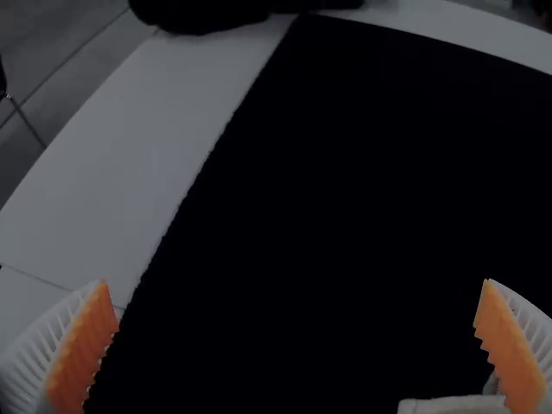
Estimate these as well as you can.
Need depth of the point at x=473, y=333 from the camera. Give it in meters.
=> Depth: 0.332 m.
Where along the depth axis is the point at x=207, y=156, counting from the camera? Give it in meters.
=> It's about 0.464 m away.
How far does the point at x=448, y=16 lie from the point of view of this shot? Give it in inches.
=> Roughly 30.6 in from the viewpoint.
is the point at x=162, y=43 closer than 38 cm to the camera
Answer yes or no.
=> no
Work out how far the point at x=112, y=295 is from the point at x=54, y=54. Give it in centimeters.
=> About 237.5 cm, straight-line.
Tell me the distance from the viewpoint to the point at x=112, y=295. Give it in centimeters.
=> Around 35.0 cm.
